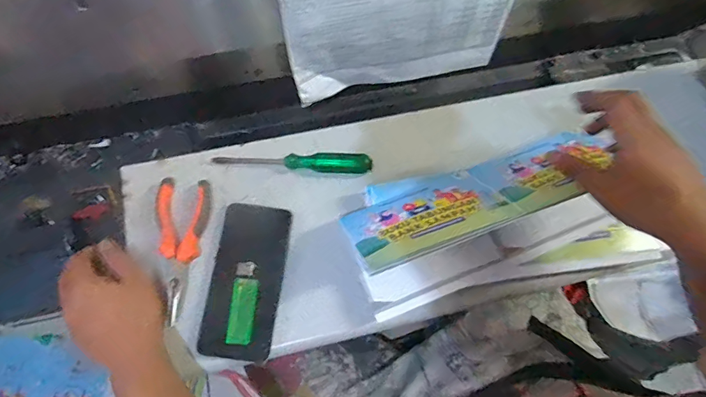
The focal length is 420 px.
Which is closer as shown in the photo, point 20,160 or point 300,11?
point 300,11

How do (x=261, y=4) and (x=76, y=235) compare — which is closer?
(x=261, y=4)

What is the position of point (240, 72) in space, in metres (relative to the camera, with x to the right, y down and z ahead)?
(-0.161, -0.182, 0.610)

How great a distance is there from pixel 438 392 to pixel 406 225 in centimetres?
21.8

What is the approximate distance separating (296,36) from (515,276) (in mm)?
380

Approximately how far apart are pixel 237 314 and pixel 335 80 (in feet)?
1.124

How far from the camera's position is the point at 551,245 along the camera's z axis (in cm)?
45.0

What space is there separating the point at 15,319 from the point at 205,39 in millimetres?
977

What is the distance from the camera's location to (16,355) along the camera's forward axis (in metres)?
1.056

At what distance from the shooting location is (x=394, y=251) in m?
0.383

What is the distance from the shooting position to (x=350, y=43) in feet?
1.800

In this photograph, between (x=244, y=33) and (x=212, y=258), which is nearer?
(x=212, y=258)

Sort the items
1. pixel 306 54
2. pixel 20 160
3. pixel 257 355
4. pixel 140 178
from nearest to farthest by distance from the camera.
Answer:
1. pixel 257 355
2. pixel 140 178
3. pixel 306 54
4. pixel 20 160

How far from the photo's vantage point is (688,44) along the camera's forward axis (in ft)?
2.311

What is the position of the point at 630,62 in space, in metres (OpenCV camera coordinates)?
(0.485, -0.237, 0.739)

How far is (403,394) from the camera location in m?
0.510

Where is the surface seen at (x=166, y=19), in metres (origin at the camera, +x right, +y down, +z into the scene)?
(-0.236, -0.227, 0.536)

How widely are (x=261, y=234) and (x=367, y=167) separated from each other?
0.471 feet

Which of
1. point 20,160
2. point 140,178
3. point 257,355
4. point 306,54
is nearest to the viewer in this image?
point 257,355

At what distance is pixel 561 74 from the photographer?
72.6 centimetres

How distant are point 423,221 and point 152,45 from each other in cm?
41.8

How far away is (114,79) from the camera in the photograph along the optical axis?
544 millimetres

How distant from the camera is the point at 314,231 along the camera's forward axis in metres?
0.486
